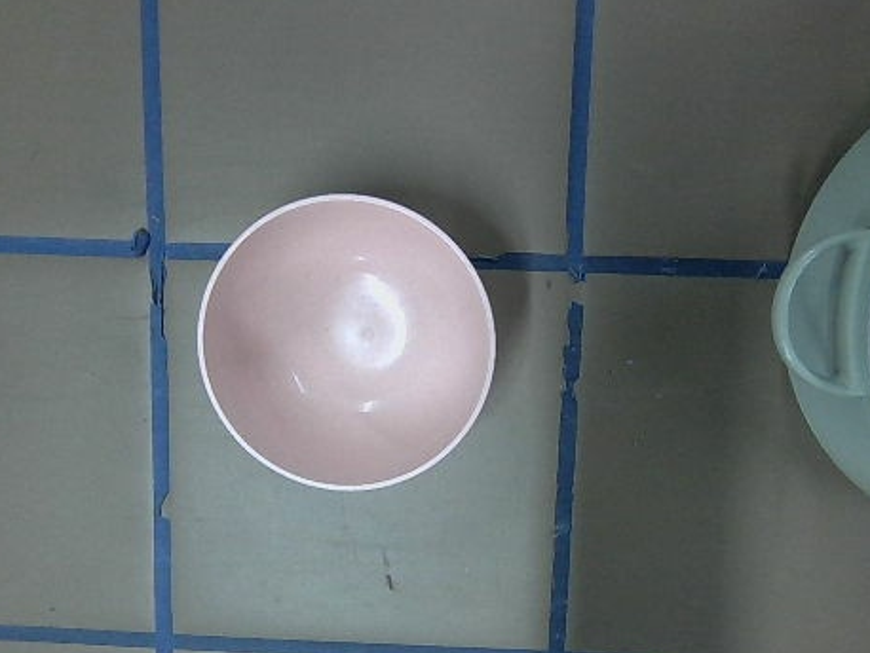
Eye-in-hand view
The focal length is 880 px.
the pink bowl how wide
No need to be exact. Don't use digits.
fifteen centimetres

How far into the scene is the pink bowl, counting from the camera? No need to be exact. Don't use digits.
fifty centimetres

